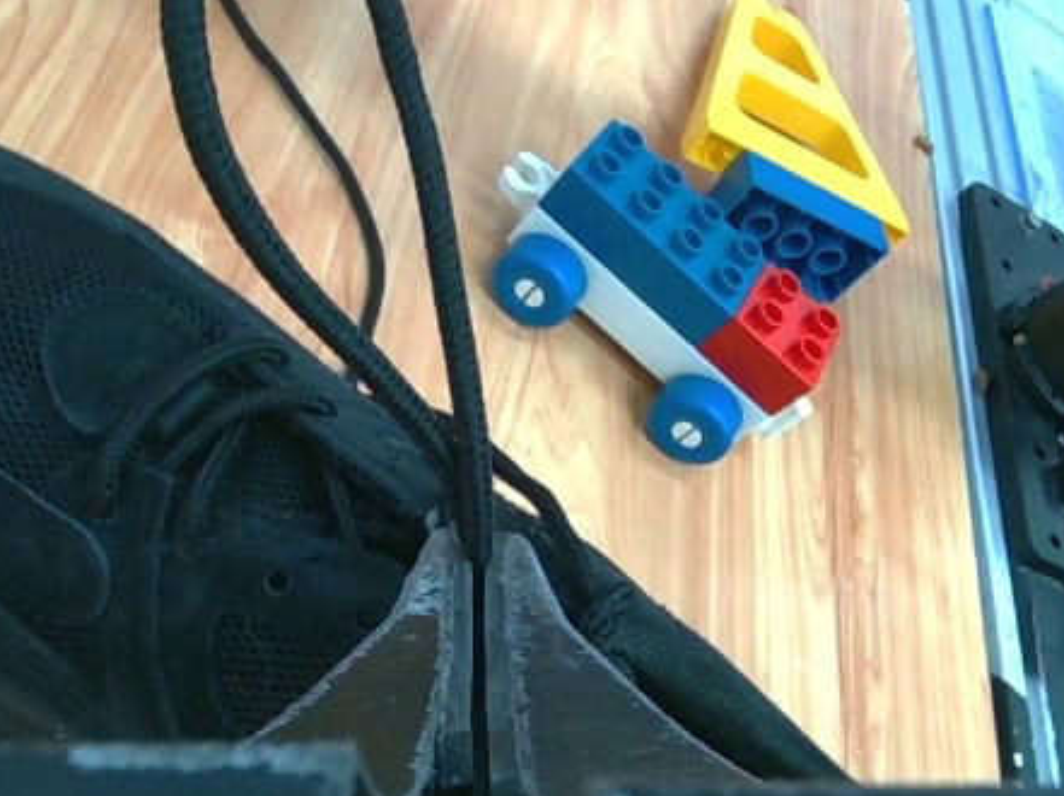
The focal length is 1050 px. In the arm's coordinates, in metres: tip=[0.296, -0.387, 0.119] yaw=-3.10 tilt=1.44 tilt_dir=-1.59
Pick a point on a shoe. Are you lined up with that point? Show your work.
Shoe: at (92, 493)
Where the gripper would land if lowered straight down: (281, 732)
Gap right in the picture: about -0.052 m
Gap up in the picture: about 0.013 m
Picture right, in the arm's axes = (cos(yaw), sin(yaw)) = (cos(-3.10), sin(-3.10)) = (-0.999, -0.042)
Picture up, in the arm's axes = (-sin(yaw), cos(yaw)) = (0.042, -0.999)
Move = gap right * picture right + gap up * picture up = -0.052 * (-0.999, -0.042) + 0.013 * (0.042, -0.999) = (0.052, -0.011) m
Target = tip + move = (0.296, -0.387) + (0.052, -0.011) = (0.348, -0.398) m
Distance to move = sqrt(0.052^2 + (-0.011)^2) = 0.053 m
Lined up (within 0.02 m)? 0.053 >= 0.02, so no
